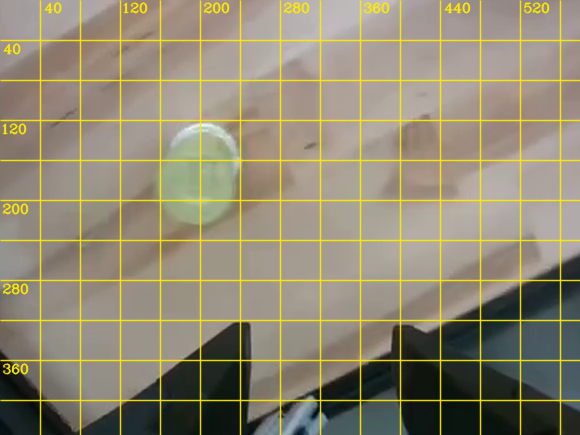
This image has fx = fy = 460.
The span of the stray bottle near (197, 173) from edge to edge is three centimetres.
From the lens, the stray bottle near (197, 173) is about nineteen centimetres away.
